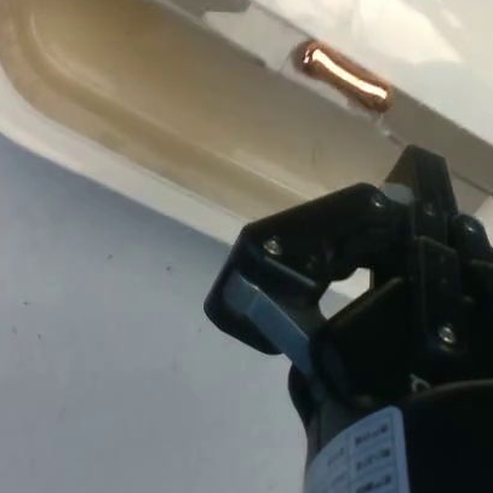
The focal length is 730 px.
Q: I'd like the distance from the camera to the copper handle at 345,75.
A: 30.1 cm
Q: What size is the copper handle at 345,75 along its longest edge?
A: 4.5 cm
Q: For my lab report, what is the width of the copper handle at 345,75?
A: 1.2 cm
